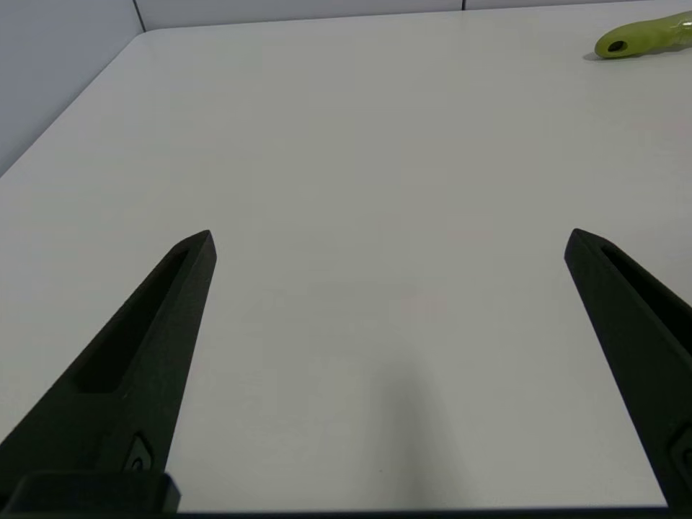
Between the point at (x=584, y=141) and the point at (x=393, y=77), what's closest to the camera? The point at (x=584, y=141) is closest.
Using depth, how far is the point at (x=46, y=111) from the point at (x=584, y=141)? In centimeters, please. 45.5 cm or so.
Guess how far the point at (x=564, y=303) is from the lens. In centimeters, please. Close to 22.9 cm.
